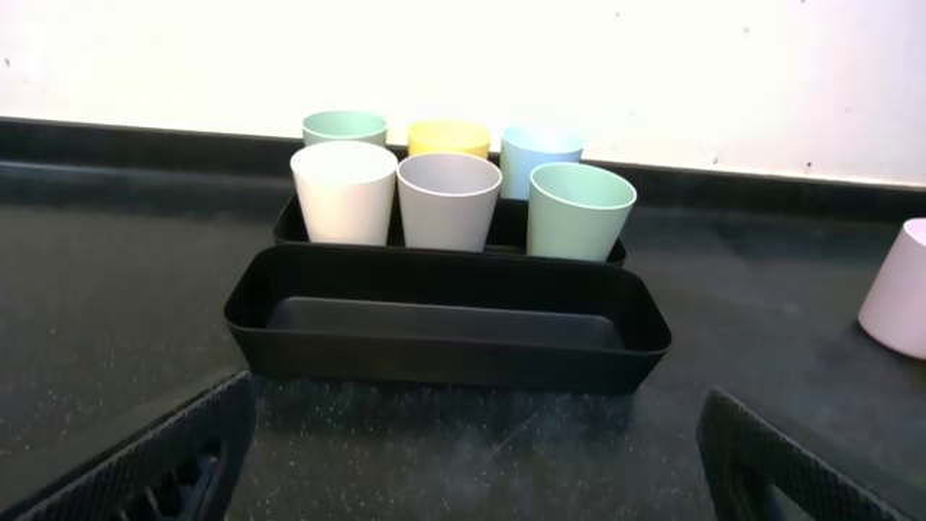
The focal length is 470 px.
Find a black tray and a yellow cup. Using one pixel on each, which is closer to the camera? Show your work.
Black tray: pixel (368, 313), depth ≈ 35.0 cm
Yellow cup: pixel (436, 135), depth ≈ 44.2 cm
Comparison: 35.0 < 44.2
Closer to the camera: black tray
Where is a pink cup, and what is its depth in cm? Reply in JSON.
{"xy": [891, 316], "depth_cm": 36.2}
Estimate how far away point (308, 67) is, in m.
0.487
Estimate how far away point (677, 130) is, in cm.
48.6
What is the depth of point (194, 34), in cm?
47.4
